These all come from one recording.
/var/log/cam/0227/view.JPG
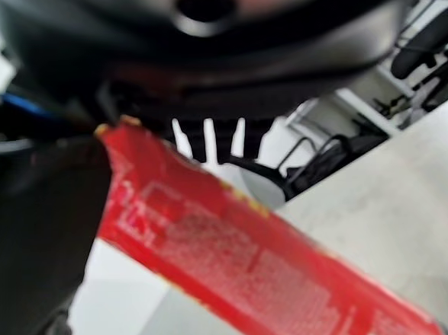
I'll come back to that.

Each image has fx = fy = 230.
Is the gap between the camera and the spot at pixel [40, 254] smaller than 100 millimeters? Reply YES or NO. YES
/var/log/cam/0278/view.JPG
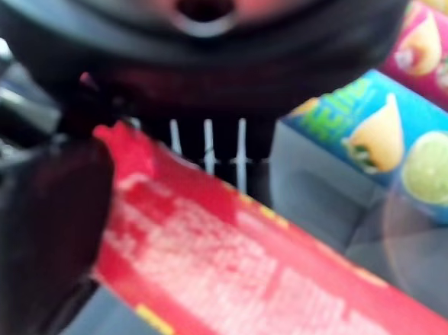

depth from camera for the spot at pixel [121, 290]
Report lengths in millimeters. 80 millimeters
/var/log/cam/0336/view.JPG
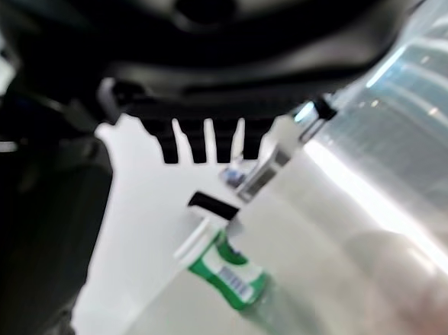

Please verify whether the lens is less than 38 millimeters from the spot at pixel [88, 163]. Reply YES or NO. NO
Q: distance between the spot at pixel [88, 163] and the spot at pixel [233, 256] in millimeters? 211 millimeters
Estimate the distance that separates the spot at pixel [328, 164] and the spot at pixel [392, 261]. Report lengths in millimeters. 230 millimeters
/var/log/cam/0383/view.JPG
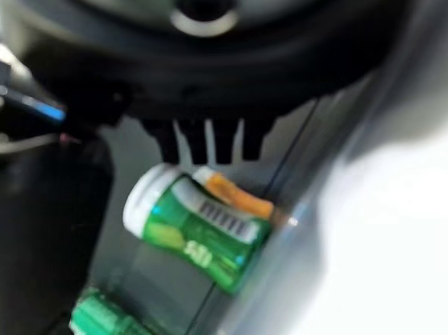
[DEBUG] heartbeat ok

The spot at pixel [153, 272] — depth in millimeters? 294 millimeters
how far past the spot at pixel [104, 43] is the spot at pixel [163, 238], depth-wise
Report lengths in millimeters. 90 millimeters
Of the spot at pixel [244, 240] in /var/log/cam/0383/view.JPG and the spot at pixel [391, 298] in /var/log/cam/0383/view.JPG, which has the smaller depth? the spot at pixel [391, 298] in /var/log/cam/0383/view.JPG
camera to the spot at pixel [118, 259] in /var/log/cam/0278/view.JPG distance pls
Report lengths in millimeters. 81 millimeters
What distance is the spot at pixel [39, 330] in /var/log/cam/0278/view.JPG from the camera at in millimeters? 66 millimeters
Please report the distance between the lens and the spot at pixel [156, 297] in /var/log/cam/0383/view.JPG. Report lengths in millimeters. 292 millimeters
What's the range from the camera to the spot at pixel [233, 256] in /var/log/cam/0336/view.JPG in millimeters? 244 millimeters
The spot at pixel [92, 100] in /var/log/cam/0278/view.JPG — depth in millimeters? 65 millimeters
